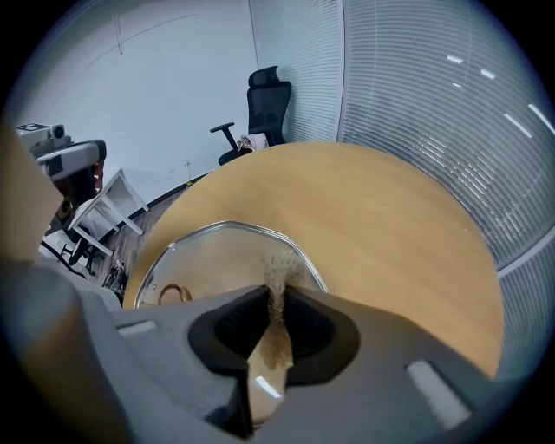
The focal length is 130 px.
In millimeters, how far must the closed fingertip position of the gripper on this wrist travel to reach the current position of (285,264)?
21

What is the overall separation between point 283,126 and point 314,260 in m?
1.473

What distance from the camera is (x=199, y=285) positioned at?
0.544 ft

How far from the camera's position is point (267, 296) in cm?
9.8

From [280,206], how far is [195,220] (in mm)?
183

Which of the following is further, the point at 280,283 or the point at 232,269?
the point at 232,269

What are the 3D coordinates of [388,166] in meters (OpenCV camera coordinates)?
(0.378, -0.186, 0.351)

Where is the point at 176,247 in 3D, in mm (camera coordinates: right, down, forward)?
(-193, 50, 209)

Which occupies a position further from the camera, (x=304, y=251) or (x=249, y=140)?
(x=249, y=140)

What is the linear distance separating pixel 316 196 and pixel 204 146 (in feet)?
6.156

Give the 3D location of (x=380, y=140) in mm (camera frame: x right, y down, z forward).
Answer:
(506, -400, 493)

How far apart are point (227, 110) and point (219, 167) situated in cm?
155.1

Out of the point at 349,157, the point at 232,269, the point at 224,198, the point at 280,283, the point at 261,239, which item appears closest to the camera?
the point at 280,283

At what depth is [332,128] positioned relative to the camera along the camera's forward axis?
72.8 cm

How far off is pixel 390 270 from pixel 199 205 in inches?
15.59

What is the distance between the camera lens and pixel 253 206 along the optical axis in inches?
10.37

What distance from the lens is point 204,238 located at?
0.220m

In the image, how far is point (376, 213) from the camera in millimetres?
230

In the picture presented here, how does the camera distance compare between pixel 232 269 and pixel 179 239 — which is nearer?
pixel 232 269

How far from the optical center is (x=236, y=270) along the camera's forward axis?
7.12 inches

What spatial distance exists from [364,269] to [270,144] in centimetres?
102.4

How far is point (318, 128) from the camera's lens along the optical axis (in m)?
0.834

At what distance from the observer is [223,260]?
0.191 m

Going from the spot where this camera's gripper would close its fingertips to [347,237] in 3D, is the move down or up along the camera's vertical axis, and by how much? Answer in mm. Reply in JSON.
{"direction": "up", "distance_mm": 26}

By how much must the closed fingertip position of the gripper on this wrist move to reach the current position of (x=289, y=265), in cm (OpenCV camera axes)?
(1.7, -1.3, 0.8)

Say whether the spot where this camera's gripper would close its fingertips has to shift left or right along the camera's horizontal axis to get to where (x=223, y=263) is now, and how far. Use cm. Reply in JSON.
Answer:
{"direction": "left", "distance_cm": 7.8}

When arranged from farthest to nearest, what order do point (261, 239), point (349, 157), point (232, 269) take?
1. point (349, 157)
2. point (261, 239)
3. point (232, 269)
